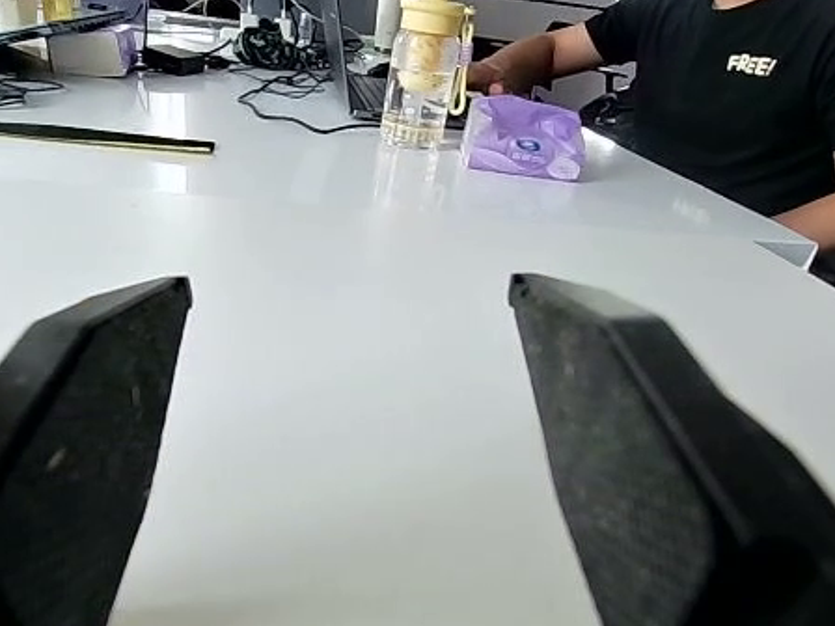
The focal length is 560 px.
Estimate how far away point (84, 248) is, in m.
0.334
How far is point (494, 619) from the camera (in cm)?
16.2
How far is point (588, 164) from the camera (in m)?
0.702
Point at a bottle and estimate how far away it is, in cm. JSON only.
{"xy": [431, 47], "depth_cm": 61.3}
